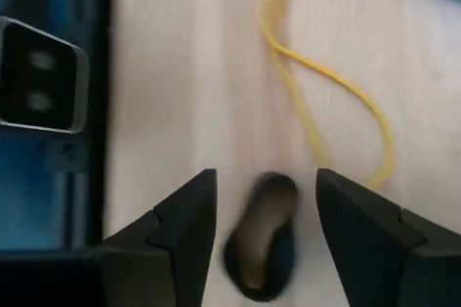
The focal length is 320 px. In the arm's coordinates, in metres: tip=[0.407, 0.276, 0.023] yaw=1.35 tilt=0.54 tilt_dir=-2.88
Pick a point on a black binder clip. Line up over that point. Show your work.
Black binder clip: at (260, 239)
Spot straight below the gripper: (283, 180)
Offset right in the image ≈ -0.008 m
Offset up in the image ≈ -0.023 m
Image right, in the arm's axes = (cos(yaw), sin(yaw)) = (cos(1.35), sin(1.35)) = (0.219, 0.976)
Image up, in the arm's axes = (-sin(yaw), cos(yaw)) = (-0.976, 0.219)
Move = offset right · image right + offset up · image up = -0.008 · (0.219, 0.976) + (-0.023) · (-0.976, 0.219) = (0.021, -0.013) m
New position = tip + move = (0.407, 0.276) + (0.021, -0.013) = (0.428, 0.263) m
Length of the move = √(0.021² + (-0.013)²) = 0.025 m
Lined up already (within 0.02 m)? 0.025 ≥ 0.02, so no
